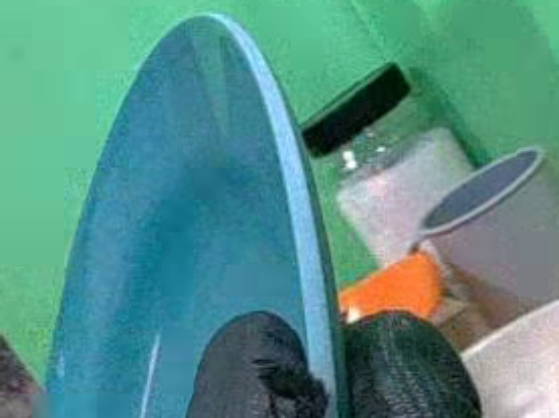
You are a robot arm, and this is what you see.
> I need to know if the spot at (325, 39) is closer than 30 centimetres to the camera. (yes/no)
no
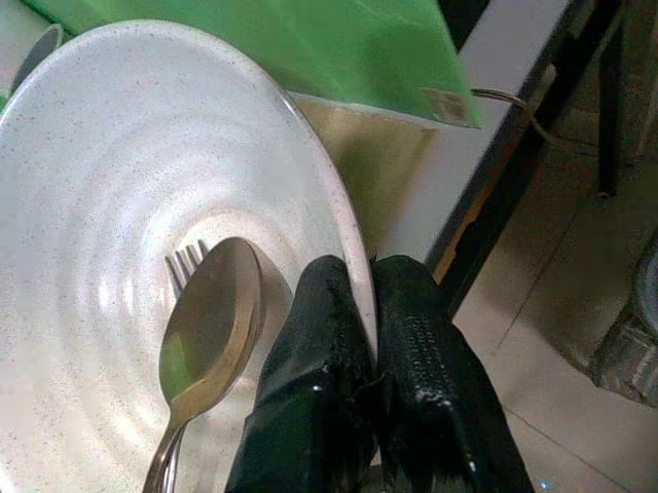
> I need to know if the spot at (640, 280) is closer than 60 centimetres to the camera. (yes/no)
yes
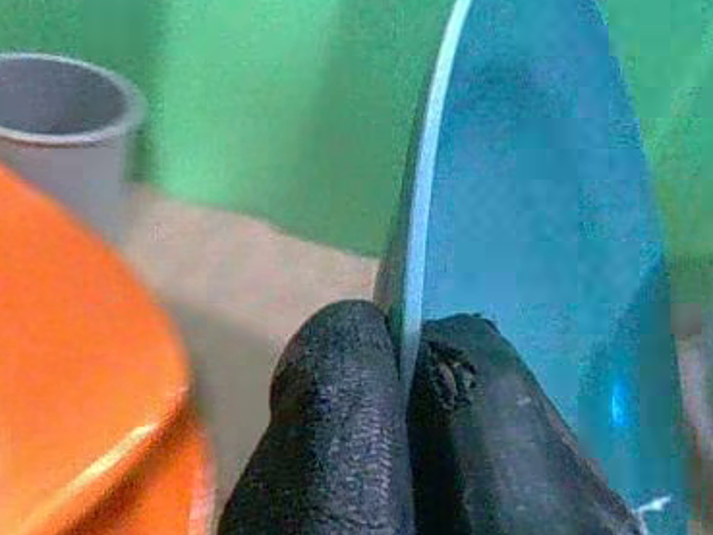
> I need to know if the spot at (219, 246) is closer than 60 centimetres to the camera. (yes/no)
yes
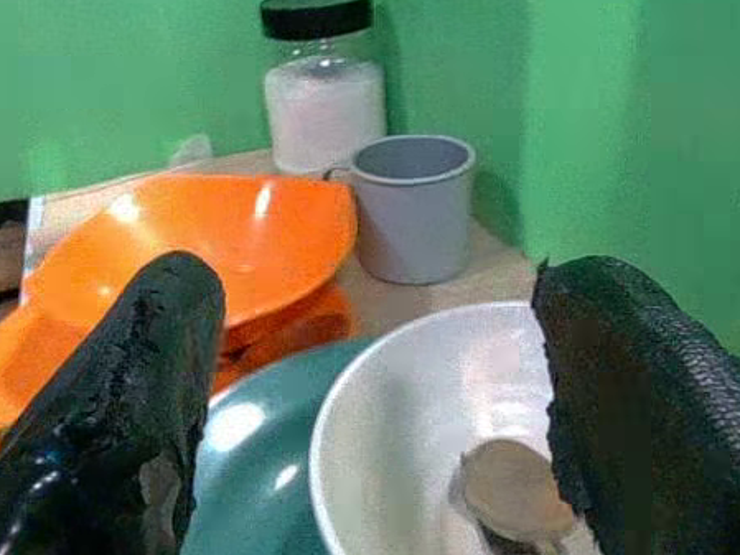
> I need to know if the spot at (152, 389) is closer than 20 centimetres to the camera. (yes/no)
yes
